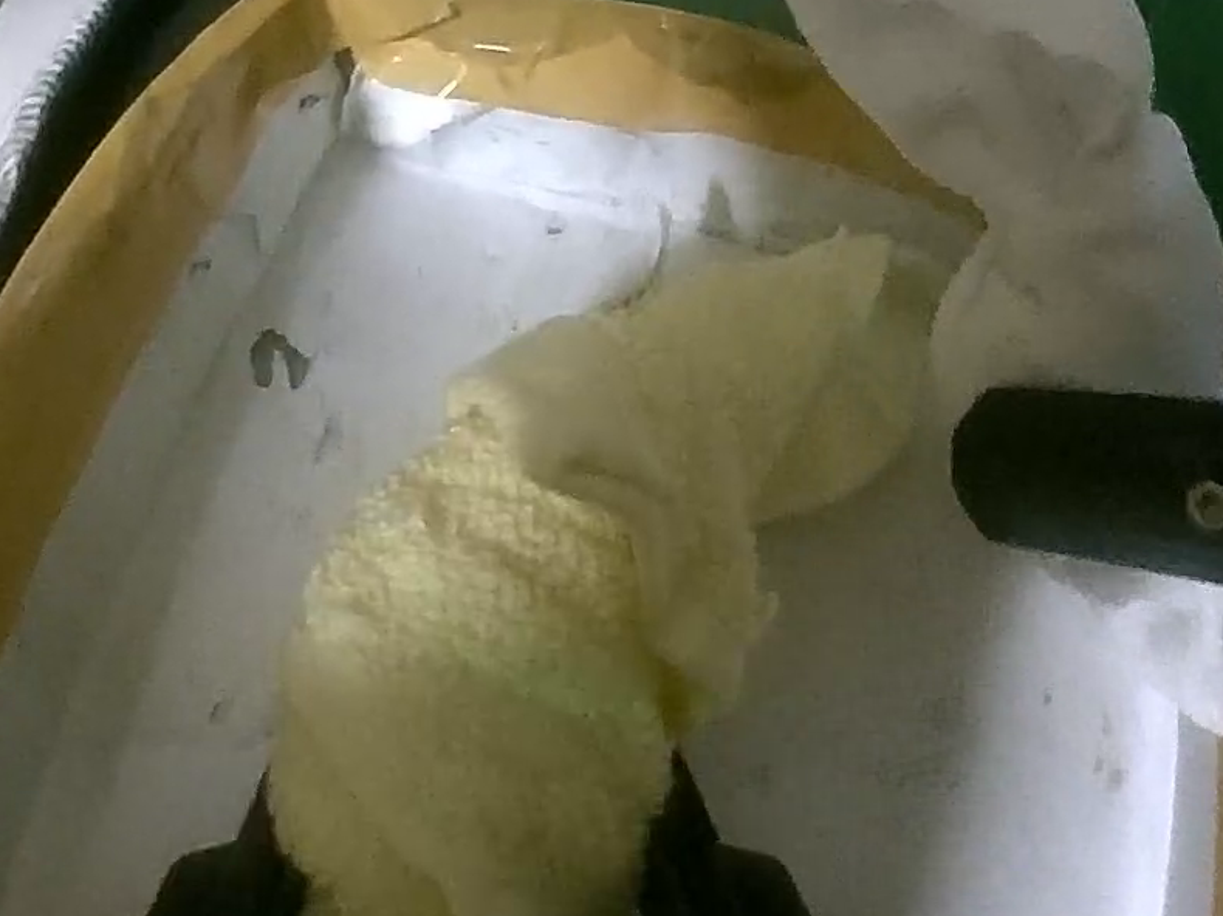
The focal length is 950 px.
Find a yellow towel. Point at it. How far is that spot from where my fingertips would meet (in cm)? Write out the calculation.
Where the fingertips would meet: at (473, 771), depth ≈ 13.1 cm
Yellow towel: at (516, 627), depth ≈ 9.1 cm
Ahead = object depth - fingertip depth = 9.1 - 13.1 = -4.0 cm
Right of the fingertips ≈ 0.4 cm
Down from the fingertips ≈ -2.5 cm
Straight-line distance = √(ahead² + right² + down²) = √((-4.0)² + 0.4² + (-2.5)²) = 4.7 cm
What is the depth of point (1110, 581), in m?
0.111
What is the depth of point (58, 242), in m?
0.108
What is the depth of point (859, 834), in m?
0.127
